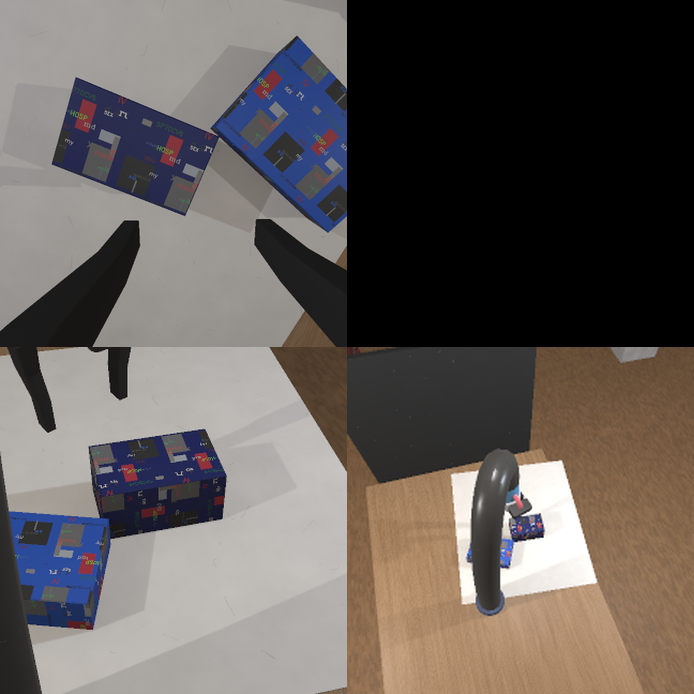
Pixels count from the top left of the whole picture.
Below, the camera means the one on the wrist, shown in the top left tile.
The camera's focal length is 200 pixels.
(1) From the camera, how far is the box at (132, 147) (inches)? Roughly is fine. Format: JSON
Solution: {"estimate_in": 6}
(2) Now find how far the box at (132, 147) is from the spot at (320, 106). I need it in inches. Roughly is fine. Format: JSON
Solution: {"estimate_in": 6}
(3) Please tell me the depth of the spot at (202, 81) as seen from the camera. I need it in inches. Roughly is fine. Format: JSON
Solution: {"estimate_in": 7}
(4) Could you figure out which of the spot at (320, 106) and the spot at (199, 323) is farther away? Format: JSON
Solution: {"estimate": "spot at (199, 323)"}
(5) Depth of the spot at (273, 30) from the viewer (inches)? Roughly is fine. Format: JSON
Solution: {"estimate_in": 7}
(6) Give the 3D distance separating the spot at (326, 339) and the spot at (202, 81). I need it in inches. Roughly is fine. Format: JSON
Solution: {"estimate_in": 13}
